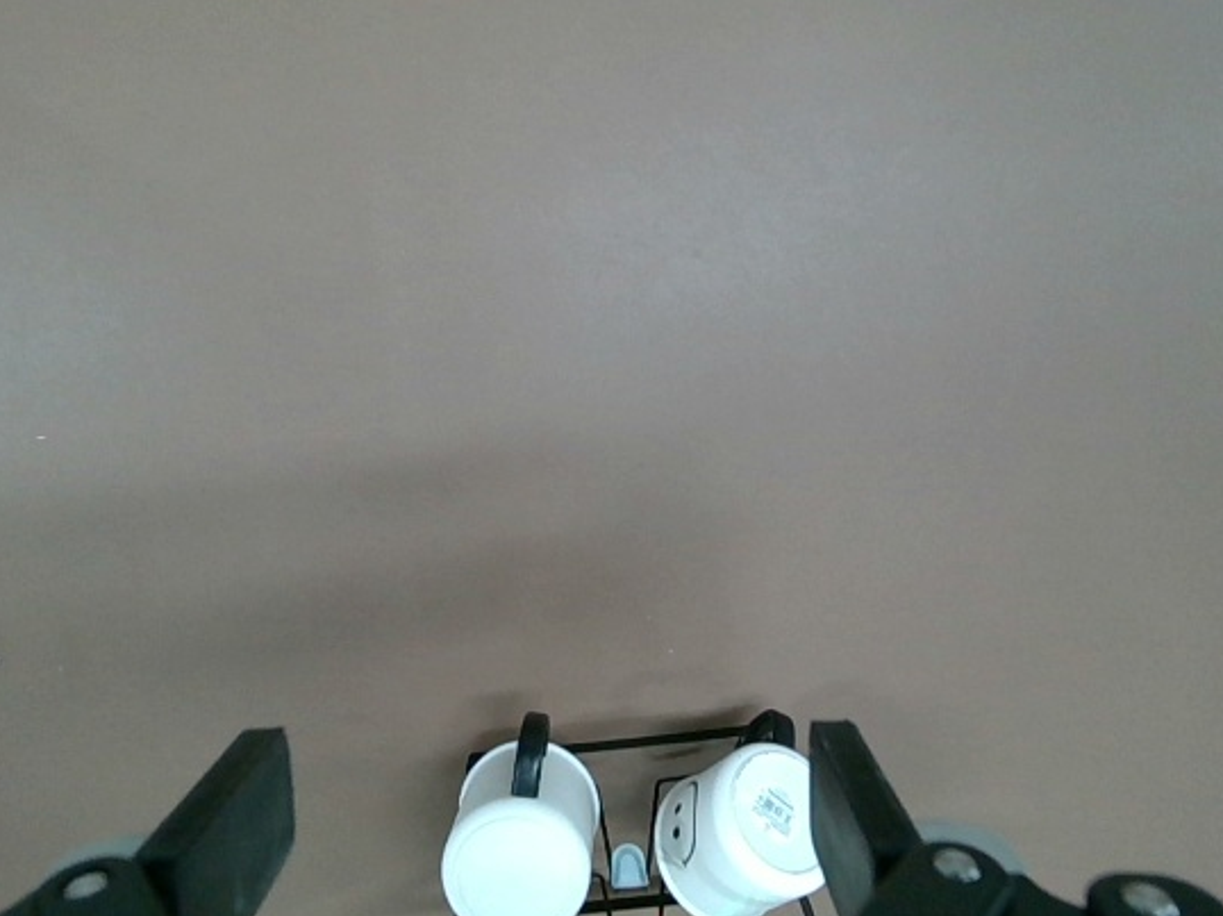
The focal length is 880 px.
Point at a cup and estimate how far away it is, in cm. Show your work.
Location: (521, 842)
Endpoints: (458, 811), (591, 849)
Span in the image = √((591 - 458)² + (849 - 811)²) = 138 px
True span ≈ 8.6 cm
Distance = focal length × true span / span in the image = 880 × 8.6 / 138 = 54.8 cm
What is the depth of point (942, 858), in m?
0.106
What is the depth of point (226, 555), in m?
0.625
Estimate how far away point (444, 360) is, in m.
0.612
